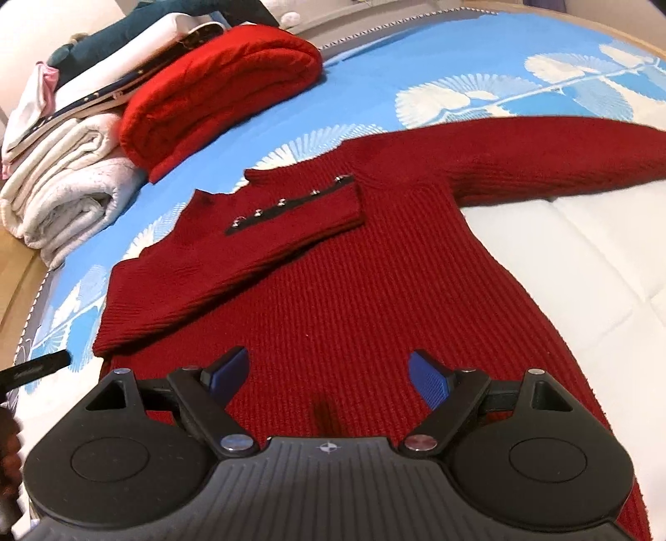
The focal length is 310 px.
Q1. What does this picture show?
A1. A dark red ribbed sweater lies partly folded in front of a black gripper, with a stack of folded fabric items behind it.

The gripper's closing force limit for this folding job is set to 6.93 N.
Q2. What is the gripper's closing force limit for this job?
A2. 6.93 N

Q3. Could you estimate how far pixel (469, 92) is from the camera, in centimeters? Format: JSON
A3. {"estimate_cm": 41.5}

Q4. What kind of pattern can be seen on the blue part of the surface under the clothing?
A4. White and blue leaf-like shapes

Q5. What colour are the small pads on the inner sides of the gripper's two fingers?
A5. The pads are blue.

